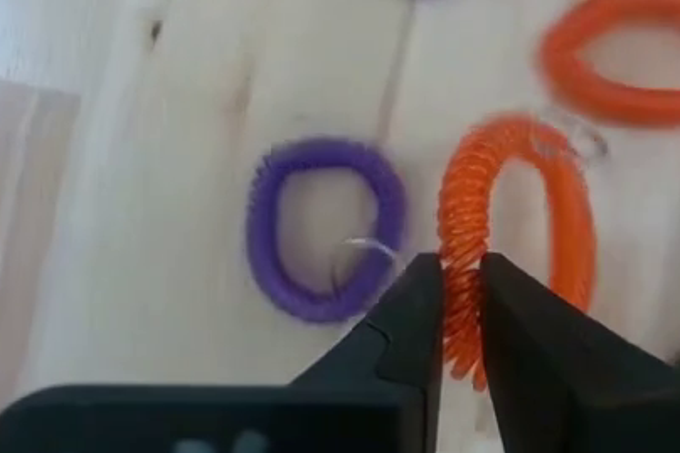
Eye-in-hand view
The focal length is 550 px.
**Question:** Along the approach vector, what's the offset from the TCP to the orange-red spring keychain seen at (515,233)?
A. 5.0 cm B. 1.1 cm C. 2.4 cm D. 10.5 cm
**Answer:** A

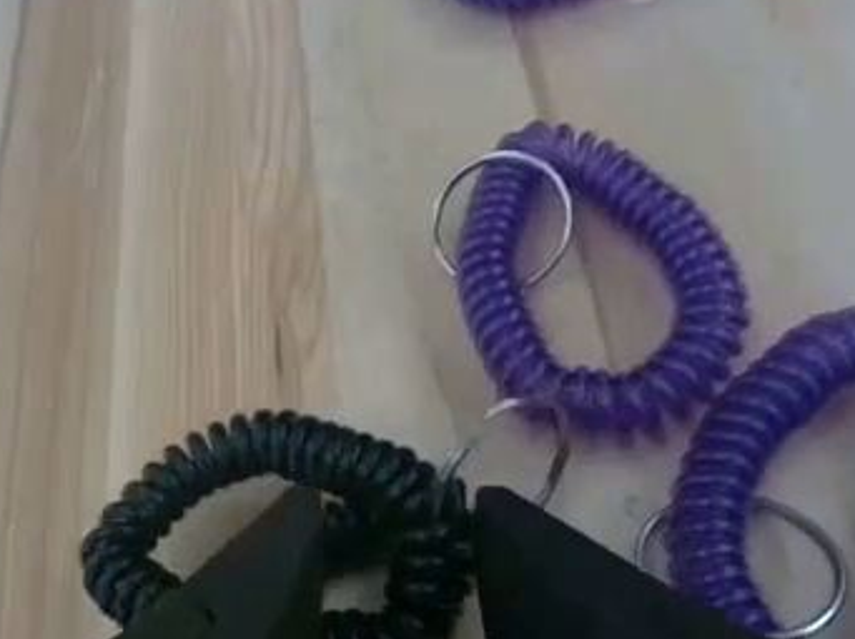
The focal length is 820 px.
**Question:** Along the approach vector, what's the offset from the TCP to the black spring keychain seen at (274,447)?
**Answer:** 1.1 cm.

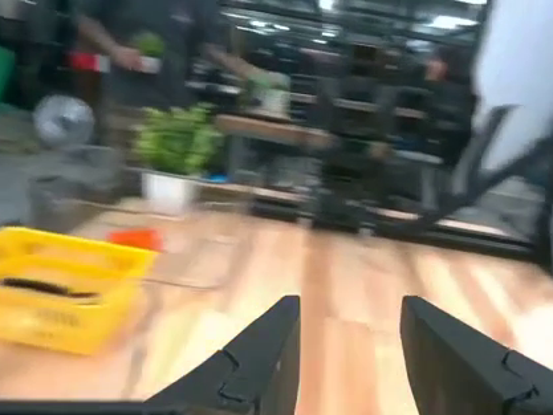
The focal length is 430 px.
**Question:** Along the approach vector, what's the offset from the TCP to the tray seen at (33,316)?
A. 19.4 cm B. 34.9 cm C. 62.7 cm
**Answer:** A

